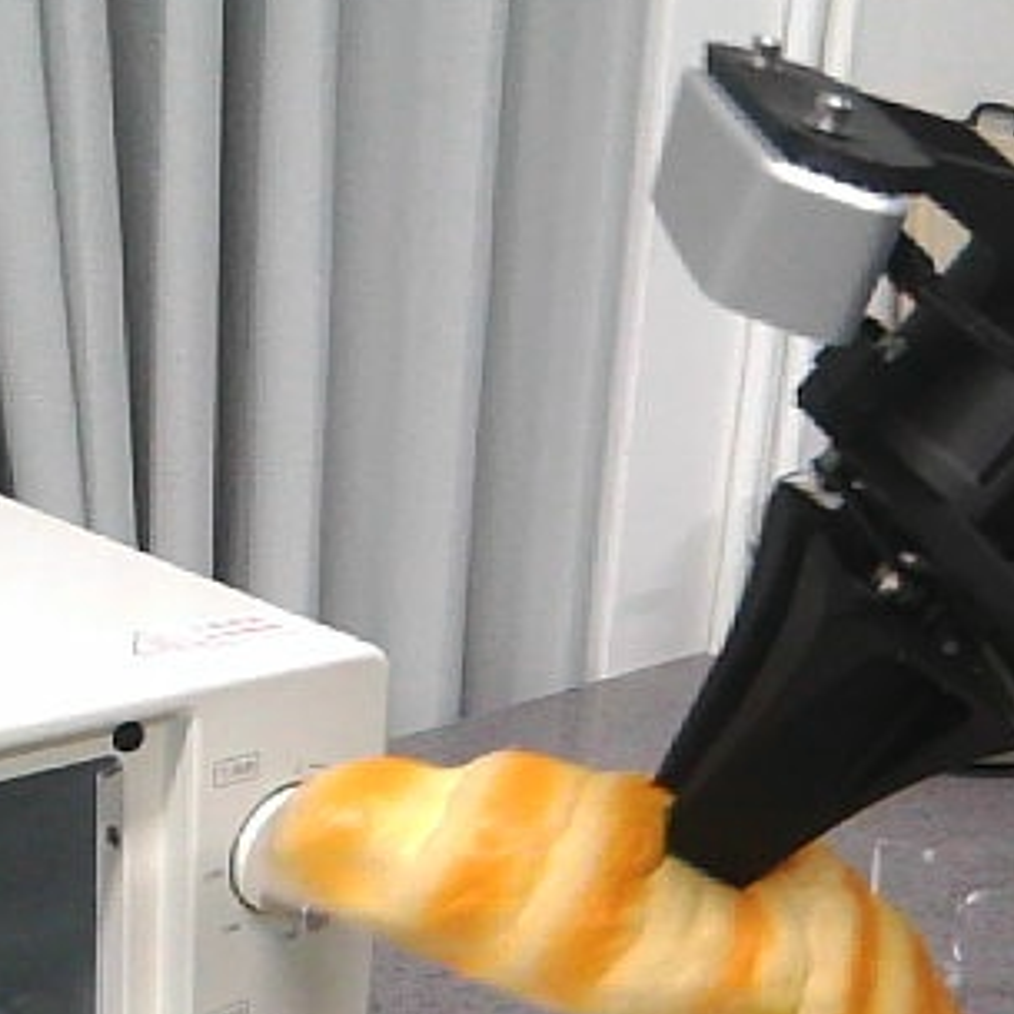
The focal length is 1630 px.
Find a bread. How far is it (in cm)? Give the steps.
Location: (510, 866)
Edges: (291, 802), (948, 994)
Size in the image = √((948 - 291)² + (994 - 802)²) = 684 px
Physical size ≈ 13.8 cm
Depth = focal length · physical size / size in the image = 1630 · 13.8 / 684 = 32.9 cm
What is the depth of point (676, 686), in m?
1.06
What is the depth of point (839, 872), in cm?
33.4
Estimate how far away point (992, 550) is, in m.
0.26
